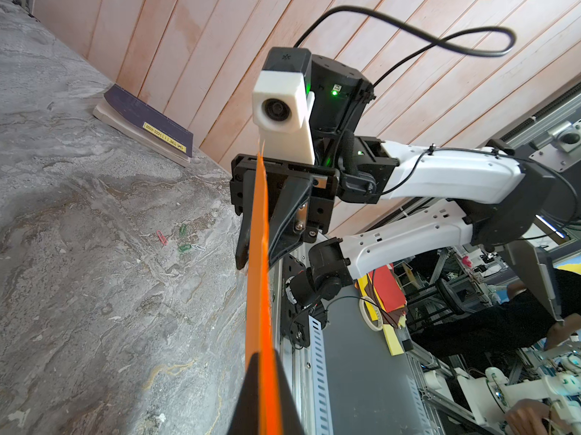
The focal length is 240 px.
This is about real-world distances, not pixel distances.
Question: How far apart, point to point, are the point at (145, 22) and the point at (28, 314)? Roughly is fine.
Answer: 22 inches.

Question: How far apart, point to point, are the point at (233, 120) and the point at (442, 95)? Roughly is fine.
Answer: 20 inches.

Question: How far apart, point to point, are the point at (214, 285) and the point at (387, 157)? Roughly is fine.
Answer: 12 inches.

Question: Estimate how far from the lens the point at (28, 314) is. Roughly is fine.
Answer: 8 inches.

Question: Could you figure out which of the point at (387, 157) and the point at (145, 22) is farther away?
Answer: The point at (145, 22).

Question: I'm trying to figure out if the point at (233, 120) or the point at (214, 285) is closer to the camera. Which?
Answer: The point at (214, 285).

Question: Is the point at (128, 182) nearer the camera than the point at (442, 95) is?
Answer: Yep.

